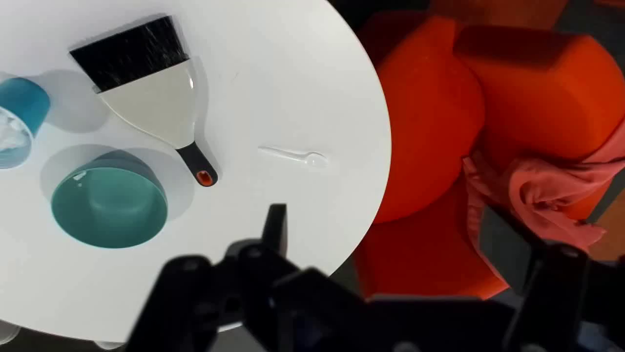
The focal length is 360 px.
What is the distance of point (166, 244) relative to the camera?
74.9 cm

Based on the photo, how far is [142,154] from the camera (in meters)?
0.622

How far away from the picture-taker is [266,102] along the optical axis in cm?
62.1

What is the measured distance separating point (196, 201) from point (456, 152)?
88.6 cm

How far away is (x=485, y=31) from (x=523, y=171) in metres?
0.397

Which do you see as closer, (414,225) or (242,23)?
(242,23)

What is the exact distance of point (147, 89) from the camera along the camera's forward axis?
541 millimetres

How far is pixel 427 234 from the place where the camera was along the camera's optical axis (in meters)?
1.261

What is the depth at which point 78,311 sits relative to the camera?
0.805 meters

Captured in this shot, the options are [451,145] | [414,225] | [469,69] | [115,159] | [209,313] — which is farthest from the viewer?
[414,225]

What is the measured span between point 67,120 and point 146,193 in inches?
6.63

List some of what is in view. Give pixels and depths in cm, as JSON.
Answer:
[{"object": "small white spoon", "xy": [299, 156], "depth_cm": 70.1}]

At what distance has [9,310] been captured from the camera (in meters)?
0.755

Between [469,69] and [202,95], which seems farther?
[469,69]

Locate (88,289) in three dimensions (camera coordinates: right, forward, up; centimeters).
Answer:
(-48.9, 77.2, -24.2)

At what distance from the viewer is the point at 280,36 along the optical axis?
56.4cm

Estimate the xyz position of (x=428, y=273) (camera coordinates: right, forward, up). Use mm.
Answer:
(366, 1164, -314)

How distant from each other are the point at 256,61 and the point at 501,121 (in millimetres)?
820
